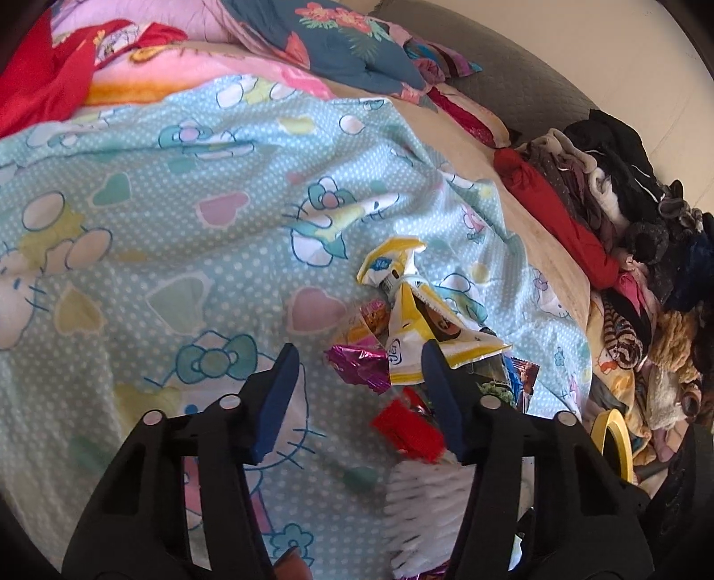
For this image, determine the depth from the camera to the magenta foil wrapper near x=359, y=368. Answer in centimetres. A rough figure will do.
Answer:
12 cm
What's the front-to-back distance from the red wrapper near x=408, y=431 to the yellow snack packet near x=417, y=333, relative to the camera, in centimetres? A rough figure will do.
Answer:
2 cm
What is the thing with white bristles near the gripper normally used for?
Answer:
Scrubbing or brushing things clean
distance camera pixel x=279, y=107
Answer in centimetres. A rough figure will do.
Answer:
23 cm
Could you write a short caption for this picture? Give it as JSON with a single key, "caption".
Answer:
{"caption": "A gripper reaches toward crumpled wrappers on a cartoon-print bed sheet, with a heap of clothes nearby"}
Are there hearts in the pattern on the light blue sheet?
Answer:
Yes, pastel hearts
